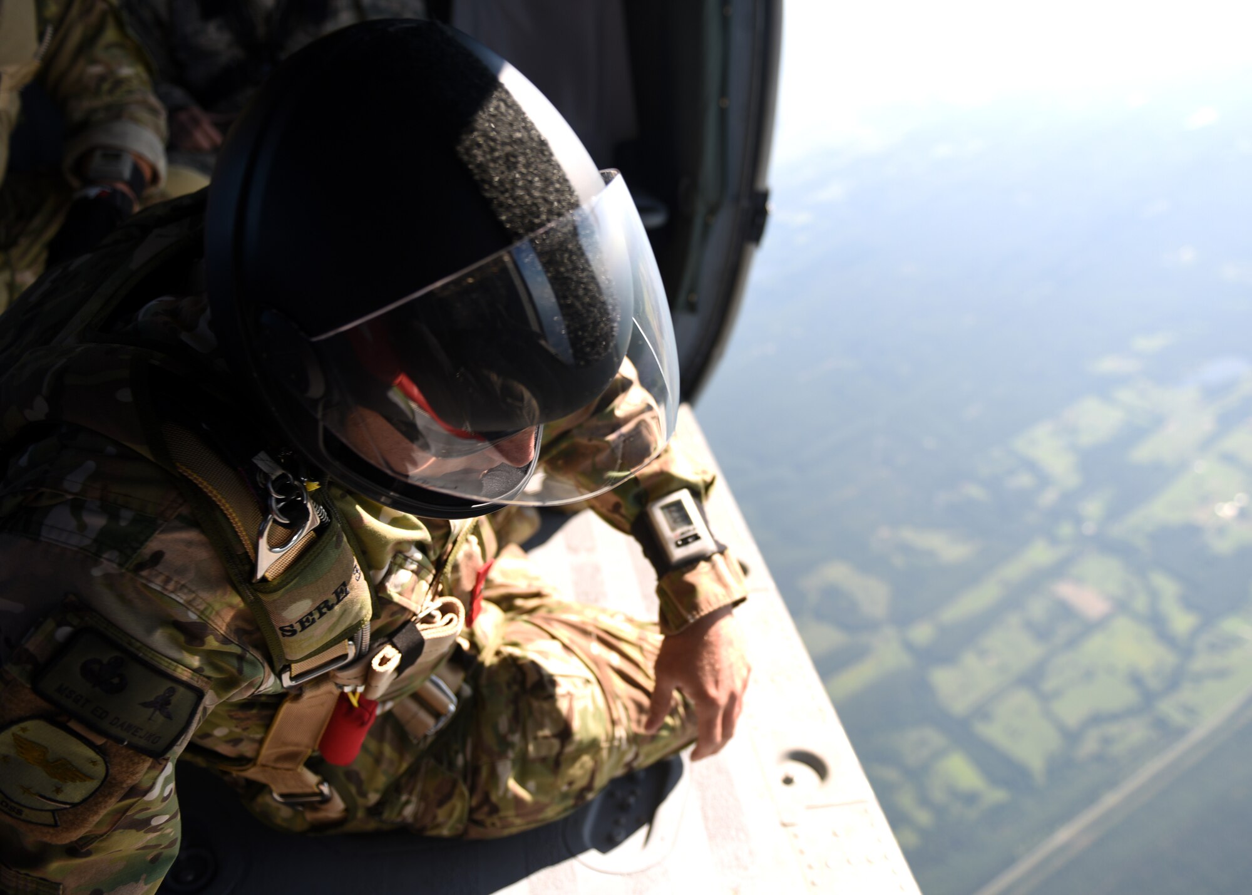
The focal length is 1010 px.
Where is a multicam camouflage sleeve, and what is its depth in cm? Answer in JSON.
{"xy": [643, 489], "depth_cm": 89.9}
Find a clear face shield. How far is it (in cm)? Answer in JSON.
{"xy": [514, 367], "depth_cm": 57.1}
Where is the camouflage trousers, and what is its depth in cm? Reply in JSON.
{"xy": [516, 723], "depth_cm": 85.9}
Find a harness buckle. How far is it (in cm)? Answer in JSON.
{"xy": [317, 669], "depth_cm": 65.2}
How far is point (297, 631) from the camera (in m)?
0.60
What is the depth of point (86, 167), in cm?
121.3
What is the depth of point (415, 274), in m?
0.55
